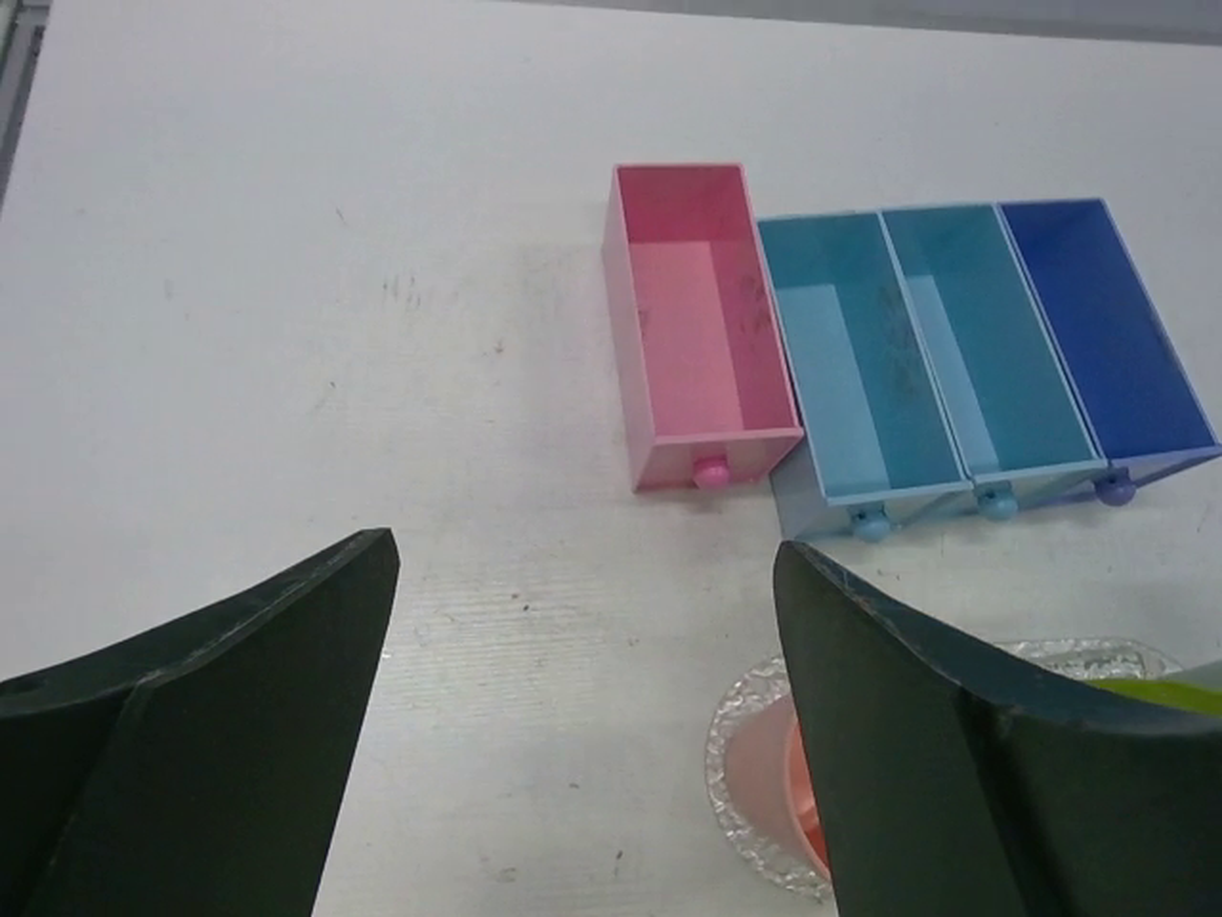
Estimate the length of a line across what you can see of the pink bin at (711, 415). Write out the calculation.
Physical size ≈ 17.8 cm
Edges: (679, 164), (721, 486)
Size in pixels = √((721 − 679)² + (486 − 164)²) = 325 px
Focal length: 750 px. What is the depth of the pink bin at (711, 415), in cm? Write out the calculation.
Distance = focal length × physical size / size in pixels = 750 × 17.8 / 325 = 41.1 cm
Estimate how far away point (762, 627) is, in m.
0.402
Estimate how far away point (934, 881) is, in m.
0.075
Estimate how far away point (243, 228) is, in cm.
45.0
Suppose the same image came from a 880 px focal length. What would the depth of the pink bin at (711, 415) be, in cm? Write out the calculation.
Distance = focal length × physical size / size in pixels = 880 × 17.8 / 325 = 48.2 cm
